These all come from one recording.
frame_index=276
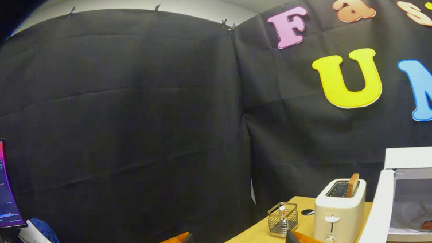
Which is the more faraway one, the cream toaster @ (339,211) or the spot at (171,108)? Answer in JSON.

{"answer": "spot at (171,108)"}

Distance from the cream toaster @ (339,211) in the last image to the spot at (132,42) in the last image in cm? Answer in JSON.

{"answer_cm": 107.7}

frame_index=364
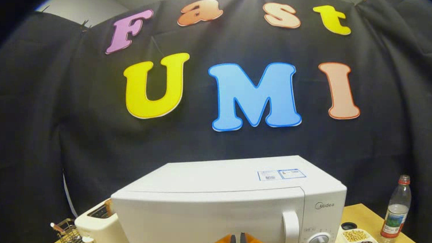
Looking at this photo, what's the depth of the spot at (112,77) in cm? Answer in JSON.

{"answer_cm": 79.9}

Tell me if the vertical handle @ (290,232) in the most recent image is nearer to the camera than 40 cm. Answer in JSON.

{"answer": true}

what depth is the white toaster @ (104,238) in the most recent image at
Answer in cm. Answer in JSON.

{"answer_cm": 28.4}

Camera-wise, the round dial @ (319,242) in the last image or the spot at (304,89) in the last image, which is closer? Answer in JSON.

{"answer": "round dial @ (319,242) in the last image"}

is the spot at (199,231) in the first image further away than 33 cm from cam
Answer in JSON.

{"answer": true}

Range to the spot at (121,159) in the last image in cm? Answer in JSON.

{"answer_cm": 73.6}

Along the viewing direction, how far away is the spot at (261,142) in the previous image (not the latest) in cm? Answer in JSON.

{"answer_cm": 95.5}

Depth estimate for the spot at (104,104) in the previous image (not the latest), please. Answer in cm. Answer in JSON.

{"answer_cm": 66.4}

